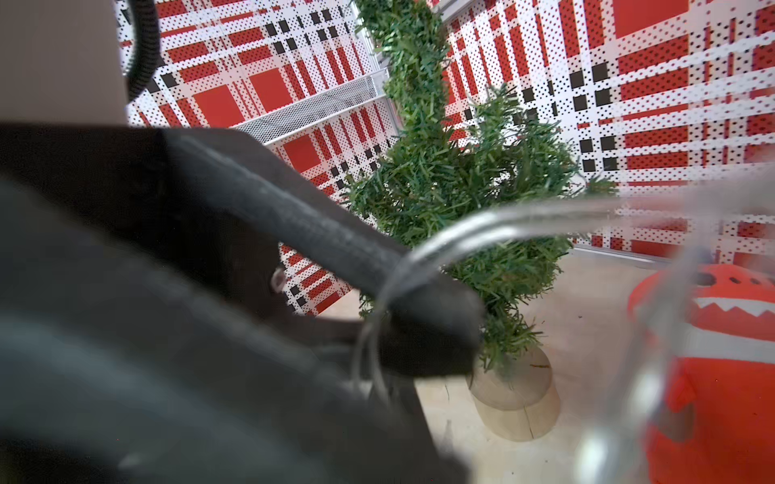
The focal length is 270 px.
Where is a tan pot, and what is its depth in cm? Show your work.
Location: (515, 392)
Opposite edges: (477, 409), (554, 387)
Apparent size = √((554 - 477)² + (409 - 387)²) = 80 px
Physical size ≈ 8.4 cm
Distance from the camera = focal length · physical size / apparent size = 270 · 8.4 / 80 = 28.4 cm
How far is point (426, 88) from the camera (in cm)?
20.1
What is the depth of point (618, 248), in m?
0.503
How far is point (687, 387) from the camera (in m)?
0.238
